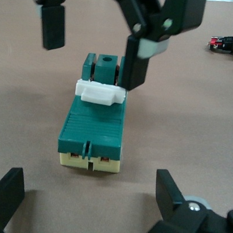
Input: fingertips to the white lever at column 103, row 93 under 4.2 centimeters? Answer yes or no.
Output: No
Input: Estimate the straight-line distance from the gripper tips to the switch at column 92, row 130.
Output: Roughly 0.040 meters
